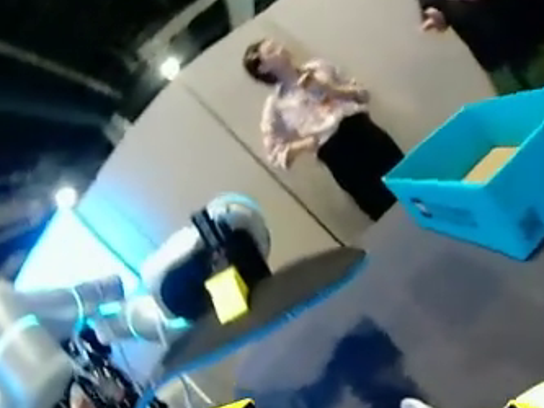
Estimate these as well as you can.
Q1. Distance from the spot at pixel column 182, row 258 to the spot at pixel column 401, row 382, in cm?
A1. about 34.1 cm

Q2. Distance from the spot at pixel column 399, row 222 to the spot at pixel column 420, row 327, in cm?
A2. about 41.6 cm

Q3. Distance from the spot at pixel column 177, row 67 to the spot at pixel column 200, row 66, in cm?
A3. about 290.1 cm

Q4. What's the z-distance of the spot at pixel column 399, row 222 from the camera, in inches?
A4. about 33.3 in

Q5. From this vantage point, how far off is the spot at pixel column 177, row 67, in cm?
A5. about 441.4 cm

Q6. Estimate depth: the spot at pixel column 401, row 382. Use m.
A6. about 0.409 m

